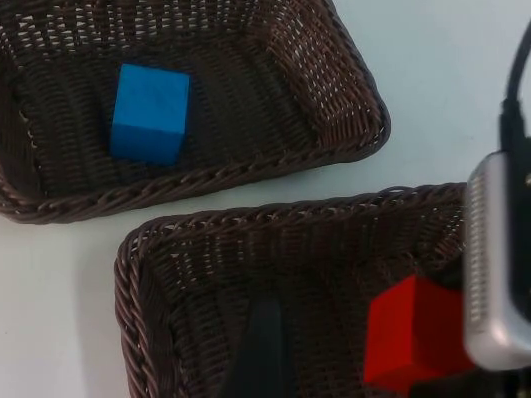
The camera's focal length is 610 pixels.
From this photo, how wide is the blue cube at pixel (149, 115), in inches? About 1.9 in, judging by the image.
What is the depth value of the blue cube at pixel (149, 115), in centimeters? Estimated at 41.8 cm.
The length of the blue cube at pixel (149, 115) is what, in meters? It comes to about 0.069 m.
